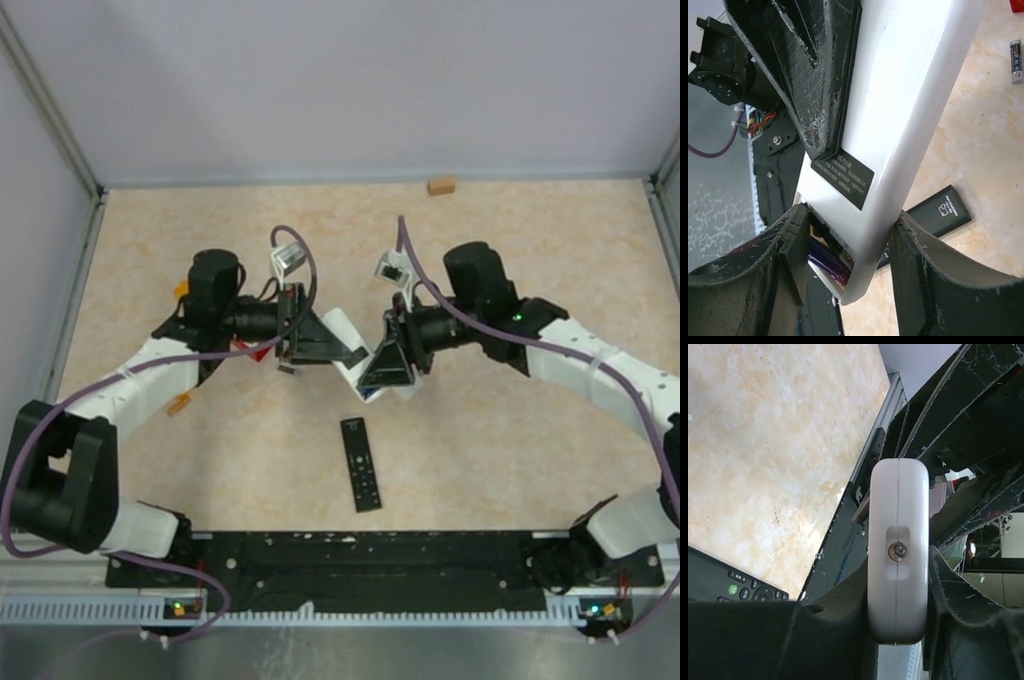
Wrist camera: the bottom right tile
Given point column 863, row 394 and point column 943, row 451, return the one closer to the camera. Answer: point column 943, row 451
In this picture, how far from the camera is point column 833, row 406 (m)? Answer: 0.484 meters
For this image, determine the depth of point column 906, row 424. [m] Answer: 0.180 meters
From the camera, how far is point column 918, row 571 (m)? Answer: 0.082 meters
